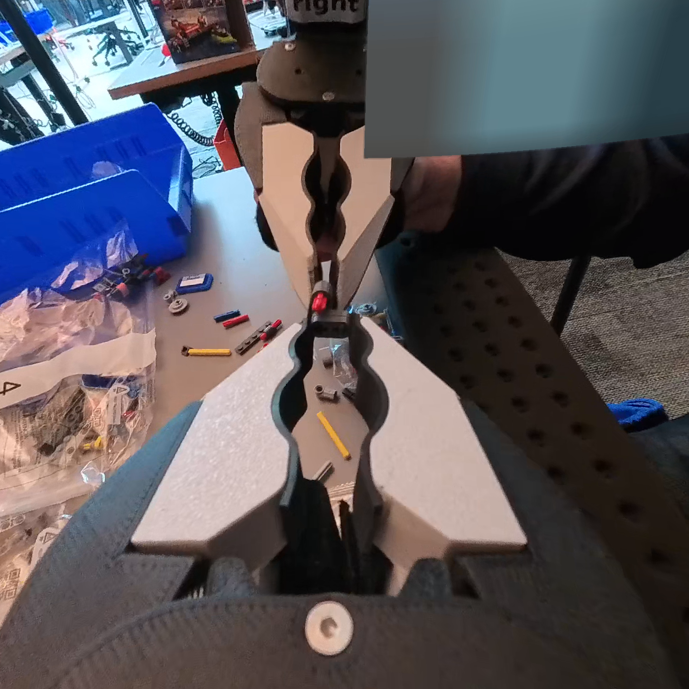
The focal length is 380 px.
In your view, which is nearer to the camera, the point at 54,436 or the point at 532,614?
the point at 532,614

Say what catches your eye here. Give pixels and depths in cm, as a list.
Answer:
- small dark grey two-hole connector [333,326]: 14.5 cm
- red pin [320,297]: 15.2 cm
- yellow axle [333,435]: 24.8 cm
- black perforated board [542,400]: 22.3 cm

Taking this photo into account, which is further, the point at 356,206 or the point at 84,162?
the point at 84,162

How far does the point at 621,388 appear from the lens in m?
1.004

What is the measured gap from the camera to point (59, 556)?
0.191ft

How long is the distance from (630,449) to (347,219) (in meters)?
0.184

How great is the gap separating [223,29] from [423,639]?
1676mm

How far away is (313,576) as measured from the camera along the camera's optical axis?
18.8cm

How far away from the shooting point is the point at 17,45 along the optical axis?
2.544 meters

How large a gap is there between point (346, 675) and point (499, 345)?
0.236 metres

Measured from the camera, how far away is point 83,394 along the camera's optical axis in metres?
0.294

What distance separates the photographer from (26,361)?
0.337 meters

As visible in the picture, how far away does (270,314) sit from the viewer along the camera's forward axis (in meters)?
0.346

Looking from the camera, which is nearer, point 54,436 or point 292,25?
point 292,25

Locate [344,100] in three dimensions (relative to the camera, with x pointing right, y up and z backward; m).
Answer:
(0.000, 0.117, -0.191)

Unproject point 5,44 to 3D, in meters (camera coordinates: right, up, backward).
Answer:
(-2.244, 1.975, -2.555)

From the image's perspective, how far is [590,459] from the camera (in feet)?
0.646

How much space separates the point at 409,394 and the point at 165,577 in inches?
2.49
